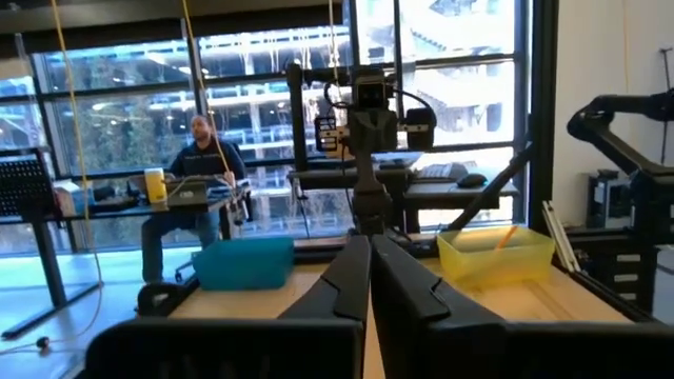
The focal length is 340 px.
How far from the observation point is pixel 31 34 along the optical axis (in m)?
3.238

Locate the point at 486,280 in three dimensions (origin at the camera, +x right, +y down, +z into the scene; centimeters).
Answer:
(25.8, 15.5, 60.1)

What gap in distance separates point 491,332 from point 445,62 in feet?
11.652

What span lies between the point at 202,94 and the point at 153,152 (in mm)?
776

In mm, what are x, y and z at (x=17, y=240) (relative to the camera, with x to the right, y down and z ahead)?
(-3429, 506, 3583)

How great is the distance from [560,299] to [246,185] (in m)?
2.225

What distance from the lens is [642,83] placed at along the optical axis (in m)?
2.979

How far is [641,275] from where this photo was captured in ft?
2.331

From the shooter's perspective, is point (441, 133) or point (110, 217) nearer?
point (110, 217)

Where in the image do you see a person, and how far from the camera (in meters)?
[202, 158], 2.438 meters

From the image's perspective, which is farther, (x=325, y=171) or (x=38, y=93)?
(x=38, y=93)

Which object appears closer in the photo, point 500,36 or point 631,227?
point 631,227

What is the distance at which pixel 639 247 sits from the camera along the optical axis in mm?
703

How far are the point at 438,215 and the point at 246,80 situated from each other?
279.1 centimetres

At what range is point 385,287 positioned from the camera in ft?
0.262

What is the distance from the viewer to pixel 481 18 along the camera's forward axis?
10.252ft

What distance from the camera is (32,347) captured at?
2.047 meters

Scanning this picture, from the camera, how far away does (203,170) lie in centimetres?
243.0
